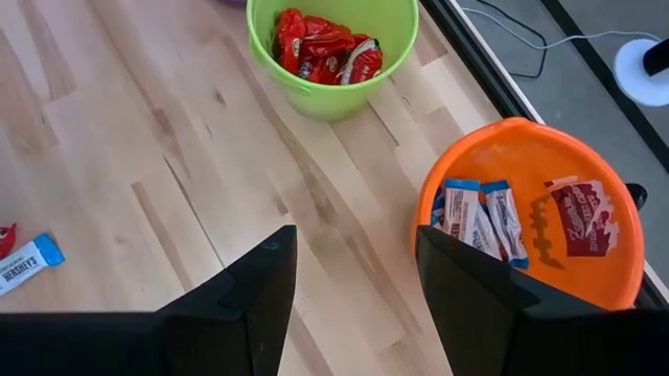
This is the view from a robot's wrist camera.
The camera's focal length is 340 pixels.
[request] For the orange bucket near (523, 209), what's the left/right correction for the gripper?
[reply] right by 179 millimetres
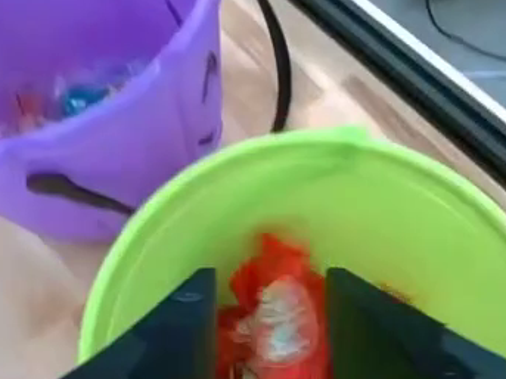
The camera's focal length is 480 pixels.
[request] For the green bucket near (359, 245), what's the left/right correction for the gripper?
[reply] right by 45 millimetres
